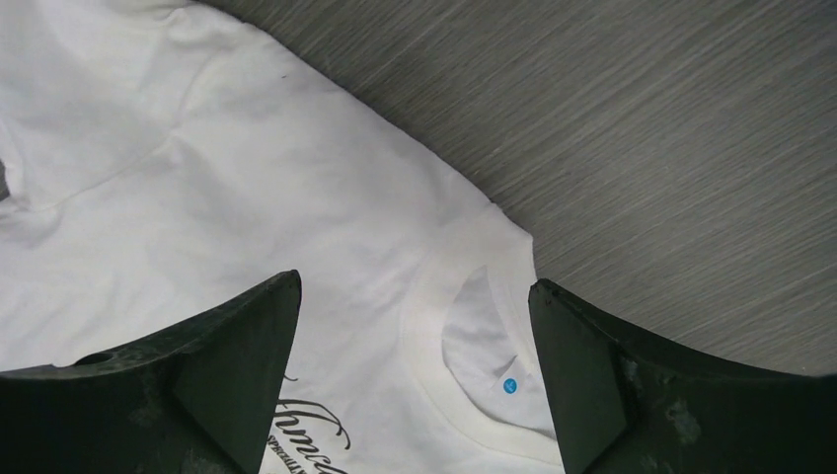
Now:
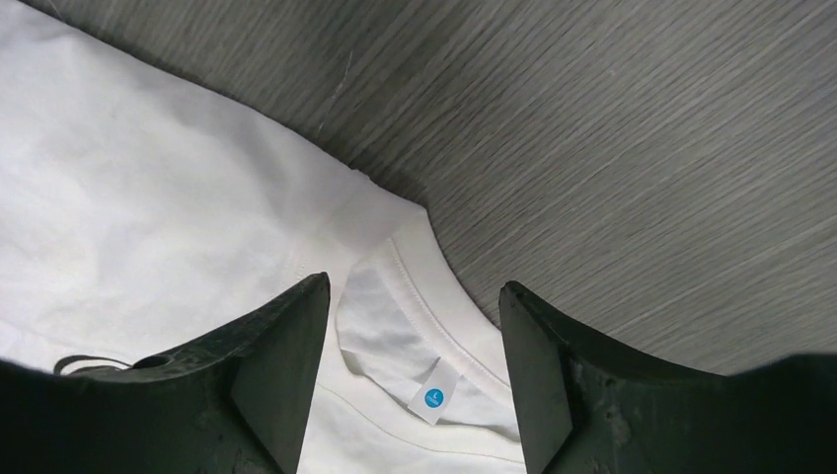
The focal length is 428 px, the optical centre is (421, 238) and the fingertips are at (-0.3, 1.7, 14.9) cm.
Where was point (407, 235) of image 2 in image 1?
[515, 253]
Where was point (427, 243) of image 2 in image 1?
[527, 261]
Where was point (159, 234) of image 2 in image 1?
[342, 226]
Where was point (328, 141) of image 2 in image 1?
[479, 182]
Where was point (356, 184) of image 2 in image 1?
[491, 212]
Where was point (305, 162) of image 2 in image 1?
[462, 192]
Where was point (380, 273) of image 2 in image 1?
[489, 280]
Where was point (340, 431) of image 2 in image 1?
[412, 420]
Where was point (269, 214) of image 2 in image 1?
[424, 225]
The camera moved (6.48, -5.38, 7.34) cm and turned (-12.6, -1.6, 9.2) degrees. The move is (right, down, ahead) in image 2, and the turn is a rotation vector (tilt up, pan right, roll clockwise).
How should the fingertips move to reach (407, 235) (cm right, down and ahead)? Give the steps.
Same point in image 1: (515, 253)
Lens distortion: small
With the camera's turn undone = (515, 253) rotated by (12.6, 1.6, -9.2) degrees = (523, 141)
Shift in x = 523 − 407 = 116 px
Pixels from centre = 523 − 421 = 102 px
Depth = (focal length × move right − pixels from centre × move ahead) ÷ shift = (428 × 6.48 − 102 × 7.34) ÷ 116 = (2773.44 − 748.68) ÷ 116 = 2024.76 ÷ 116 = 17.5 cm
Right of the camera = (x − centre x) × depth ÷ focal length = (407 − 421) × 17.5 ÷ 428 = -0.6 cm
Down from the camera = (y − centre y) × depth ÷ focal length = (235 − 238) × 17.5 ÷ 428 = -0.1 cm
Offset = (right, down, depth) − fingertips = (-0.6, -0.1, 17.5) − (-0.3, 1.7, 14.9) = (-0.3, -1.8, 2.6) cm
Would closing now pinch that exact spot? no
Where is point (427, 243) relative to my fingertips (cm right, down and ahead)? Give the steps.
Same point in image 1: (527, 261)
Lens distortion: small
With the camera's turn undone = (527, 261) rotated by (12.6, 1.6, -9.2) degrees = (536, 148)
Shift in x = 536 − 427 = 109 px
Pixels from centre = 536 − 421 = 115 px
Depth = (focal length × move right − pixels from centre × move ahead) ÷ shift = (428 × 6.48 − 115 × 7.34) ÷ 109 = (2773.44 − 844.1) ÷ 109 = 1929.34 ÷ 109 = 17.7 cm
Right of the camera = (x − centre x) × depth ÷ focal length = (427 − 421) × 17.7 ÷ 428 = 0.2 cm
Down from the camera = (y − centre y) × depth ÷ focal length = (243 − 238) × 17.7 ÷ 428 = 0.2 cm
Offset = (right, down, depth) − fingertips = (0.2, 0.2, 17.7) − (-0.3, 1.7, 14.9) = (0.5, -1.5, 2.8) cm
Would closing now pinch that exact spot? no
